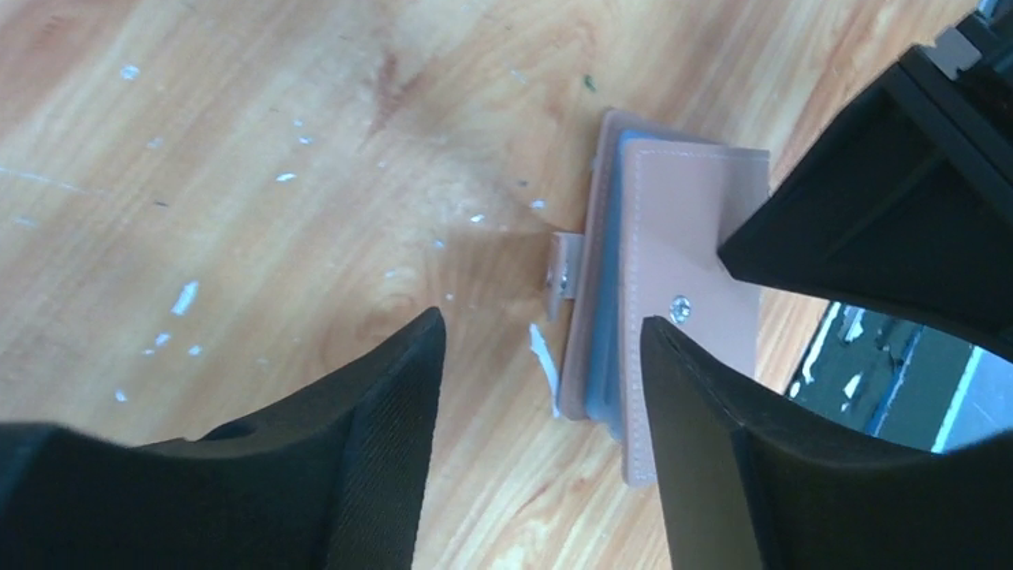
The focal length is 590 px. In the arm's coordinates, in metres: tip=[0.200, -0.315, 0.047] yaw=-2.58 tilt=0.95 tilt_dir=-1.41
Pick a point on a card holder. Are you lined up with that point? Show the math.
Card holder: at (680, 186)
Where the gripper would land if lowered straight down: (486, 303)
Error right in the image ~ 0.052 m
Error up in the image ~ 0.037 m
Image right, in the arm's axes = (cos(yaw), sin(yaw)) = (cos(-2.58), sin(-2.58)) = (-0.846, -0.533)
Image up, in the arm's axes = (-sin(yaw), cos(yaw)) = (0.533, -0.846)
Move = error right * image right + error up * image up = 0.052 * (-0.846, -0.533) + 0.037 * (0.533, -0.846) = (-0.024, -0.059) m
Goal = tip + move = (0.200, -0.315) + (-0.024, -0.059) = (0.176, -0.374) m
Length of the move = sqrt((-0.024)**2 + (-0.059)**2) = 0.064 m
Lined up (within 0.02 m)? 0.064 >= 0.02, so no
